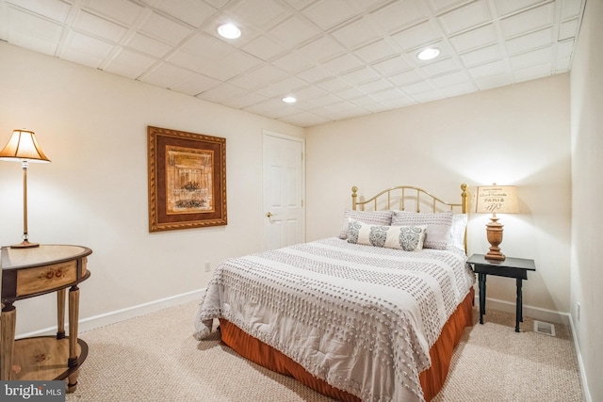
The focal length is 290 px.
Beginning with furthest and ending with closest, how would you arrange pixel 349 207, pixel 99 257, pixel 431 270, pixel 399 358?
1. pixel 349 207
2. pixel 99 257
3. pixel 431 270
4. pixel 399 358

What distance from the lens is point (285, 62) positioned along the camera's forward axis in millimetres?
2471

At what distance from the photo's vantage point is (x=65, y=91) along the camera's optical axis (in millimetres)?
2455

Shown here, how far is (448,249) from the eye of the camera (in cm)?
279

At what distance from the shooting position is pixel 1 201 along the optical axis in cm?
219

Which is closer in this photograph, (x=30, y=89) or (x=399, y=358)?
(x=399, y=358)

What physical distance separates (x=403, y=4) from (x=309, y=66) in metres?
0.98

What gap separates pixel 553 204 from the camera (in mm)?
2709

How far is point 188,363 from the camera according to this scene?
2068mm

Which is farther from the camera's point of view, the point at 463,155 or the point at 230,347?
the point at 463,155

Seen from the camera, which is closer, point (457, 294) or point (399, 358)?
point (399, 358)

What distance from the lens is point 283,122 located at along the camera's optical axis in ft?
14.5

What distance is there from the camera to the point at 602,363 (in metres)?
1.29

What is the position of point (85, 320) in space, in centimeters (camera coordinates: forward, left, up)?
(256, 193, -107)

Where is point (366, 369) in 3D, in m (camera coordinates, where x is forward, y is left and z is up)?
(1.48, -0.34, -0.88)

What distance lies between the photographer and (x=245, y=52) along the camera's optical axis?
229 centimetres

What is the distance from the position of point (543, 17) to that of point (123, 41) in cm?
290

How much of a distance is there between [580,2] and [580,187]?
1171mm

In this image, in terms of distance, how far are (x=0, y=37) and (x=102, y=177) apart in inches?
46.8

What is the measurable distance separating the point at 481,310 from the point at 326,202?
2.44 m

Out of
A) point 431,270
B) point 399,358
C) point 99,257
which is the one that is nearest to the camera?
point 399,358

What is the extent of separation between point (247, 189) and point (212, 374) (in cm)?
237

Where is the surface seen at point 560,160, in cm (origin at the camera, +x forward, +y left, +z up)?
(267, -242, 38)
